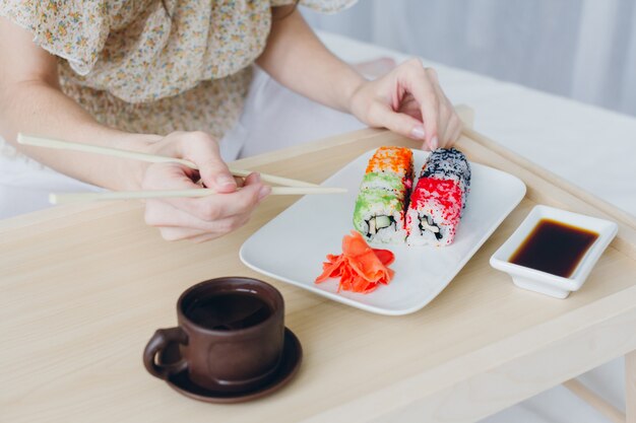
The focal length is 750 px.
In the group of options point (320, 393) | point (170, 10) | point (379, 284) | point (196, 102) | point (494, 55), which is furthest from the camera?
point (494, 55)

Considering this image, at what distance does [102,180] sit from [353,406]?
52 centimetres

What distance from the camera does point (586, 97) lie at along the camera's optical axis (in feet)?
8.02

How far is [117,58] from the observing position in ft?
4.12

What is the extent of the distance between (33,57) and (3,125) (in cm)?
11

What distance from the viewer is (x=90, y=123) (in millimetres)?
1044

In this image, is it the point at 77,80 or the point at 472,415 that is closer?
the point at 472,415

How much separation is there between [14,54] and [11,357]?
53 centimetres

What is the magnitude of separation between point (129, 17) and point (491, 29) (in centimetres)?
174

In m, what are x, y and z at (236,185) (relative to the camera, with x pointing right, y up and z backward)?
(-0.09, 0.03, -0.81)

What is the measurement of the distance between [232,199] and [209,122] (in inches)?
29.7

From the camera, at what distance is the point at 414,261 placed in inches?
35.5

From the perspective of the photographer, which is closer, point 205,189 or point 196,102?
point 205,189

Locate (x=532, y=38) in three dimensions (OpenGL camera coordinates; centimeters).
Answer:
(73, 59, -254)

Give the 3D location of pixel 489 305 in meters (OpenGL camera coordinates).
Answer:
(0.19, -0.10, -0.83)

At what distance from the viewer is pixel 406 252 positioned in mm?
921

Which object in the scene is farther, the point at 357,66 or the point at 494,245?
the point at 357,66

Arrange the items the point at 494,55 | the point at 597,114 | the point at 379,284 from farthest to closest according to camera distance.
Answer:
the point at 494,55 → the point at 597,114 → the point at 379,284

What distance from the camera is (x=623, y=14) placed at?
226 centimetres

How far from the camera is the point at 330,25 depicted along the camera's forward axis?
3.29 metres

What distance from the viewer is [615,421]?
110 centimetres

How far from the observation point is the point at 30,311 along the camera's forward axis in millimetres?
834

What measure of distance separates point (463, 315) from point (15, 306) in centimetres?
50
